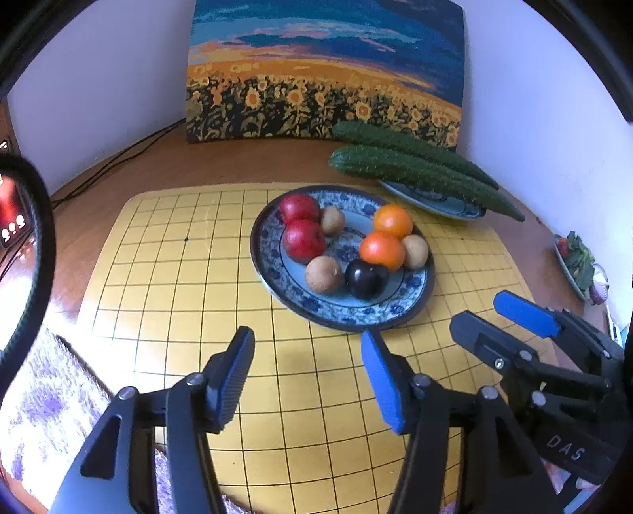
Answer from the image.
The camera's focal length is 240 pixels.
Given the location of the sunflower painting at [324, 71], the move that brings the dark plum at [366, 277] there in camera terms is 1.0 centimeters left, 30.6 centimeters up and 12.5 centimeters forward.
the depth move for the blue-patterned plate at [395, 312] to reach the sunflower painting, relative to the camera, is farther
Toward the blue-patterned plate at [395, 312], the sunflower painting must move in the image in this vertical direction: down.
